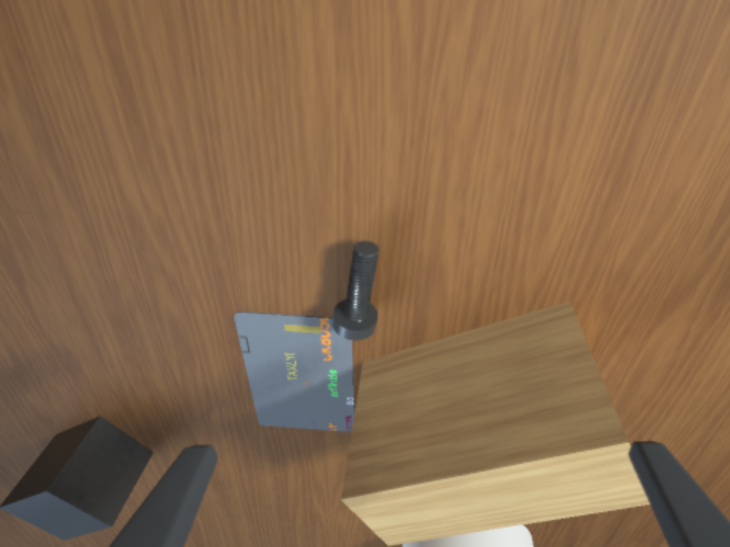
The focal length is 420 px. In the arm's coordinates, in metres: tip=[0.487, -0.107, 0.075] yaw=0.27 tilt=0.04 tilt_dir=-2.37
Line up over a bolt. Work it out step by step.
Bolt: pixel (360, 286)
Going straight down, the gripper lands at: (423, 247)
Gap right in the image ~ -0.024 m
Gap up in the image ~ -0.009 m
Image right, in the arm's axes = (cos(yaw), sin(yaw)) = (cos(0.27), sin(0.27)) = (0.964, 0.267)
Image up, in the arm's axes = (-sin(yaw), cos(yaw)) = (-0.267, 0.964)
Move = gap right * image right + gap up * image up = -0.024 * (0.964, 0.267) + (-0.009) * (-0.267, 0.964) = (-0.021, -0.015) m
Goal = tip + move = (0.487, -0.107) + (-0.021, -0.015) = (0.466, -0.122) m
Length of the move = sqrt((-0.021)**2 + (-0.015)**2) = 0.026 m
Lined up before the move (within 0.02 m)? 0.026 >= 0.02, so no
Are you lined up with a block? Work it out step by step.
Block: pixel (487, 432)
Going straight down, the gripper lands at: (423, 247)
Gap right in the image ~ 0.023 m
Gap up in the image ~ -0.046 m
Image right, in the arm's axes = (cos(yaw), sin(yaw)) = (cos(0.27), sin(0.27)) = (0.964, 0.267)
Image up, in the arm's axes = (-sin(yaw), cos(yaw)) = (-0.267, 0.964)
Move = gap right * image right + gap up * image up = 0.023 * (0.964, 0.267) + (-0.046) * (-0.267, 0.964) = (0.034, -0.038) m
Goal = tip + move = (0.487, -0.107) + (0.034, -0.038) = (0.521, -0.145) m
Length of the move = sqrt(0.034**2 + (-0.038)**2) = 0.051 m
Lined up (within 0.02 m)? 0.051 >= 0.02, so no
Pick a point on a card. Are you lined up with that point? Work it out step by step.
Card: pixel (298, 370)
Going straight down, the gripper lands at: (423, 247)
Gap right in the image ~ -0.063 m
Gap up in the image ~ -0.075 m
Image right, in the arm's axes = (cos(yaw), sin(yaw)) = (cos(0.27), sin(0.27)) = (0.964, 0.267)
Image up, in the arm's axes = (-sin(yaw), cos(yaw)) = (-0.267, 0.964)
Move = gap right * image right + gap up * image up = -0.063 * (0.964, 0.267) + (-0.075) * (-0.267, 0.964) = (-0.041, -0.089) m
Goal = tip + move = (0.487, -0.107) + (-0.041, -0.089) = (0.446, -0.196) m
Length of the move = sqrt((-0.041)**2 + (-0.089)**2) = 0.098 m
Lined up (within 0.02 m)? 0.098 >= 0.02, so no
